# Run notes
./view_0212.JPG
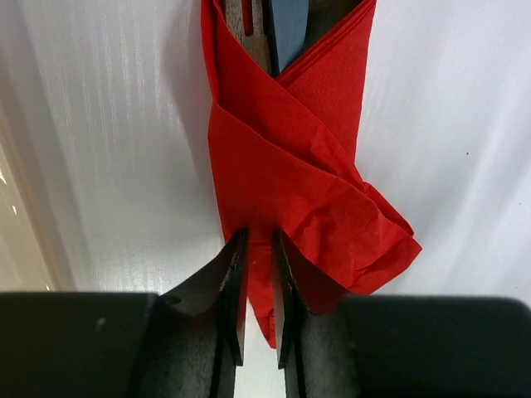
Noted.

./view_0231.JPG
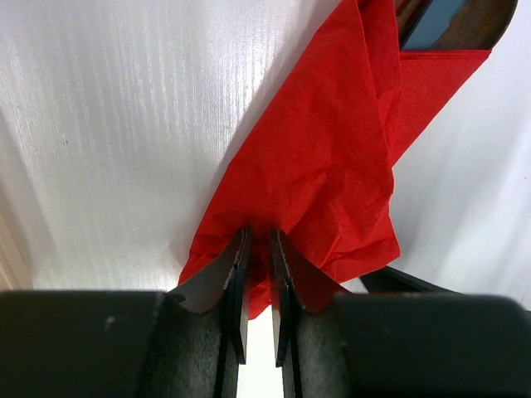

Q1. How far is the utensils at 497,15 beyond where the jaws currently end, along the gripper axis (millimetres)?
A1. 75

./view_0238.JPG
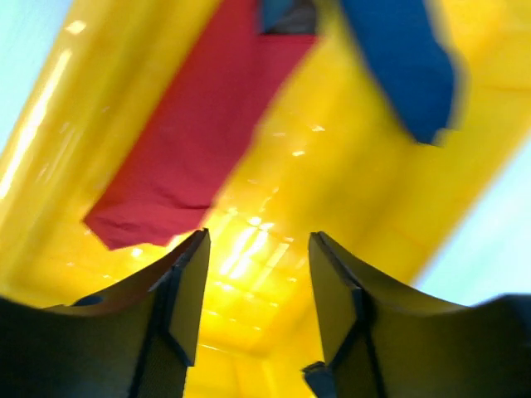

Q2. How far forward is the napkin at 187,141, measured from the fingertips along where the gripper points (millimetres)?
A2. 65

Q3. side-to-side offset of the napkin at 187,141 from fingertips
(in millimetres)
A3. left: 42

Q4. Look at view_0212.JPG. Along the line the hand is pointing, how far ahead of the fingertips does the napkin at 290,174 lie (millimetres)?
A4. 10

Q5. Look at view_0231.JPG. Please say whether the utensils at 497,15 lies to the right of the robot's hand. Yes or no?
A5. Yes

